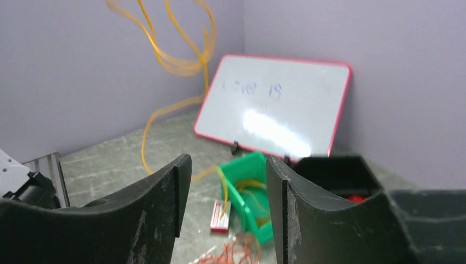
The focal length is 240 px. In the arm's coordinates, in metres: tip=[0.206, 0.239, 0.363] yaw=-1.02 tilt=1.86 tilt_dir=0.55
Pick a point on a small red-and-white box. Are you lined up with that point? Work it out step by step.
Small red-and-white box: pixel (218, 222)
Going straight down, the gripper lands: below the image
Gap right in the image ≈ -0.027 m
Gap up in the image ≈ 0.195 m
Image right, in the arm's axes = (cos(yaw), sin(yaw)) = (cos(-1.02), sin(-1.02)) = (0.523, -0.852)
Image up, in the arm's axes = (-sin(yaw), cos(yaw)) = (0.852, 0.523)
Move = gap right * image right + gap up * image up = -0.027 * (0.523, -0.852) + 0.195 * (0.852, 0.523) = (0.152, 0.125) m
New position = tip + move = (0.206, 0.239) + (0.152, 0.125) = (0.358, 0.364) m
Length of the move = sqrt(0.152^2 + 0.125^2) = 0.197 m
Lined up (within 0.02 m)? 0.197 >= 0.02, so no
